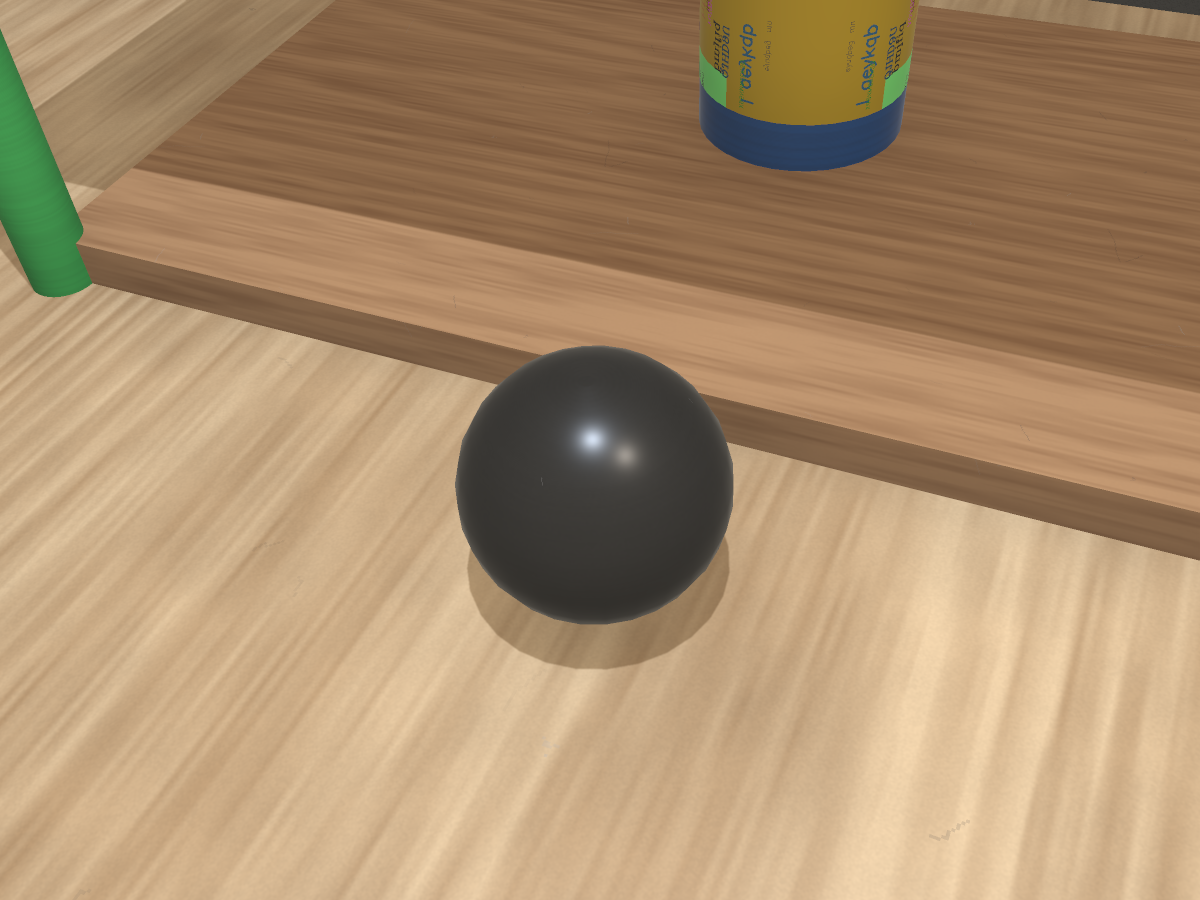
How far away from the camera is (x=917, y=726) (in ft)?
0.784

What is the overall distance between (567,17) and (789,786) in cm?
29.8

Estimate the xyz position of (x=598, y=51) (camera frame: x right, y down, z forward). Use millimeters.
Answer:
(-1, -134, 412)

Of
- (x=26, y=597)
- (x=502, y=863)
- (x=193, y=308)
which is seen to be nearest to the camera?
(x=502, y=863)

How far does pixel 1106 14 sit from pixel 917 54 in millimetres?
95

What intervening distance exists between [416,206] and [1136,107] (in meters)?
0.219

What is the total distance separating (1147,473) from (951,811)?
90 mm

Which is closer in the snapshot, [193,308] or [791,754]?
[791,754]

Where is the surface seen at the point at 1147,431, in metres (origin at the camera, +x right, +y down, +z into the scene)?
(0.123, -0.004, 0.273)

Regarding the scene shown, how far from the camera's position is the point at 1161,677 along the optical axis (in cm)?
24.4

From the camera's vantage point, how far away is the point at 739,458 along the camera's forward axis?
0.961ft

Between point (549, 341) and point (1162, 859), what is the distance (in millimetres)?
175

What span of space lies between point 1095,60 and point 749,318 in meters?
0.173

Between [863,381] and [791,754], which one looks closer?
[791,754]

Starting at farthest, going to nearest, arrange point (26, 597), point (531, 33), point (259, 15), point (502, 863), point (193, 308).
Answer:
1. point (259, 15)
2. point (531, 33)
3. point (193, 308)
4. point (26, 597)
5. point (502, 863)

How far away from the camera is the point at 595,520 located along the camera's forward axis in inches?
8.75

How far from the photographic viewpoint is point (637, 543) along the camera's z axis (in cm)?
22.5

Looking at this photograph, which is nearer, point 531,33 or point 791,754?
point 791,754

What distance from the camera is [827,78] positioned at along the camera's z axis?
333mm

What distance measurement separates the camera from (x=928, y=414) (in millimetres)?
280

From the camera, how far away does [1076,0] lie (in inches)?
17.75

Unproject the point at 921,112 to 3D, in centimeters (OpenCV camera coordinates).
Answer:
(9.8, -10.3, 37.4)

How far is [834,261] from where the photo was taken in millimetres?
323
